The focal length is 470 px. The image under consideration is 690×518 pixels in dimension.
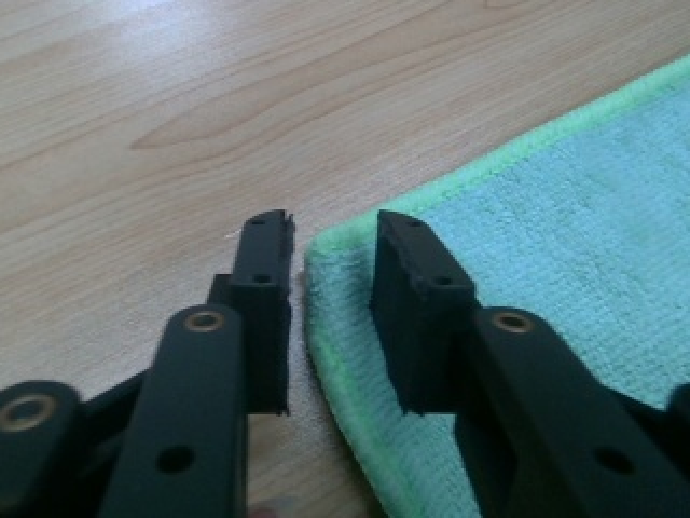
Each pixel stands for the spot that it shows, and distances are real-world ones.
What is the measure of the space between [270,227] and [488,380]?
49 millimetres

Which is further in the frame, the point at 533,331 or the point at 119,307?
the point at 119,307

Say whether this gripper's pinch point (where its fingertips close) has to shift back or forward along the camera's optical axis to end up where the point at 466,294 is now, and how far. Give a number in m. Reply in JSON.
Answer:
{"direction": "back", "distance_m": 0.037}

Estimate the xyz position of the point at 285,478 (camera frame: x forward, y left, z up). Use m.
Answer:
(0.096, 0.012, -0.045)

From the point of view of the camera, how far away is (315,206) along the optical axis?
0.12m

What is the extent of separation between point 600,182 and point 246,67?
10.4 centimetres

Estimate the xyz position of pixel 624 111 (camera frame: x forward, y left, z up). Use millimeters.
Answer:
(149, -84, 45)

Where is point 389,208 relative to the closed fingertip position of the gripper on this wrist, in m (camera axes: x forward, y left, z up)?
(0.008, -0.011, 0.015)

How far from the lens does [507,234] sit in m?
0.11

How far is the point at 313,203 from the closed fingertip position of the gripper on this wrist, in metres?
0.02

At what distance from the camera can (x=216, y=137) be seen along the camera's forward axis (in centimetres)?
12.7

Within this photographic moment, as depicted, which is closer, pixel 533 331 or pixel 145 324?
pixel 533 331

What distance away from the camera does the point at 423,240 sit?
8.8cm

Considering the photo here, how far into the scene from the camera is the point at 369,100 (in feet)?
0.46

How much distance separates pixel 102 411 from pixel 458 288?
5.5 centimetres

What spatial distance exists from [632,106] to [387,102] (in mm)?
76

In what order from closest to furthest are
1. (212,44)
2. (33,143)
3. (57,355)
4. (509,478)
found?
(509,478) → (57,355) → (33,143) → (212,44)

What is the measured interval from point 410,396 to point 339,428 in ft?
0.09

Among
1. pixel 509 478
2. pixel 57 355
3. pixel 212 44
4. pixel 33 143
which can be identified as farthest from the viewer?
pixel 212 44

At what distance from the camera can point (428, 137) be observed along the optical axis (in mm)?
137

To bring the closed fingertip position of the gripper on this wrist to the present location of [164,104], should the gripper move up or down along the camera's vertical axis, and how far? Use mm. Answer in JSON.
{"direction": "up", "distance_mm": 46}

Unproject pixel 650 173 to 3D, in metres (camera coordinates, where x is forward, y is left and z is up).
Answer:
(0.139, -0.085, 0.024)

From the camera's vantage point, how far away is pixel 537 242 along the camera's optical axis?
113mm

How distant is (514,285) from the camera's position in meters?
0.11

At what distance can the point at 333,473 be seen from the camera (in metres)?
0.10

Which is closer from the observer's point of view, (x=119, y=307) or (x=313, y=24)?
(x=119, y=307)

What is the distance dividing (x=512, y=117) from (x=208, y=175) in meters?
0.09
